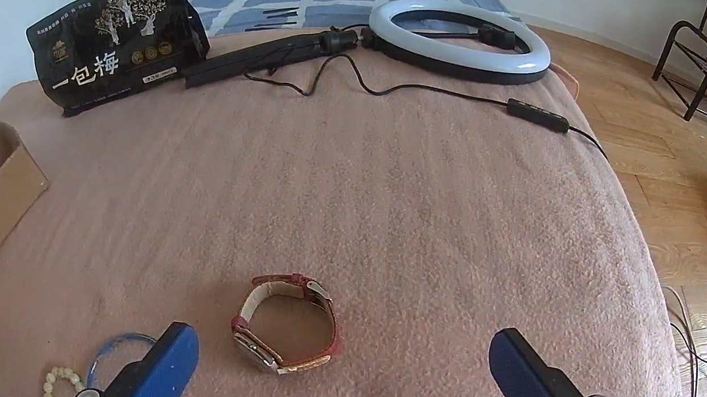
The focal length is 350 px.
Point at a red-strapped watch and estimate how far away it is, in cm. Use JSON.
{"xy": [297, 286], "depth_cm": 20.0}
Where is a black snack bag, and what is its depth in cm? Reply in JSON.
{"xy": [132, 36], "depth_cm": 32.8}
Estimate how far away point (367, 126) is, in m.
0.306
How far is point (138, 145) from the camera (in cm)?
31.1
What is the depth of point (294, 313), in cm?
20.4
